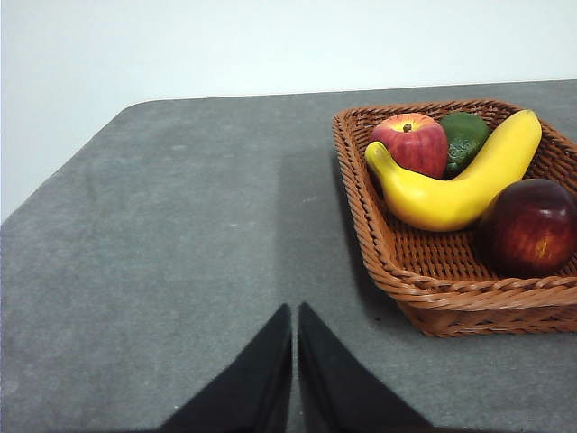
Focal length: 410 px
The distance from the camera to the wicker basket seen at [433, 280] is 209 mm.
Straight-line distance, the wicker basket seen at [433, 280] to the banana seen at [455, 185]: 126 mm.
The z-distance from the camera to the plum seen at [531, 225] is 256 mm.
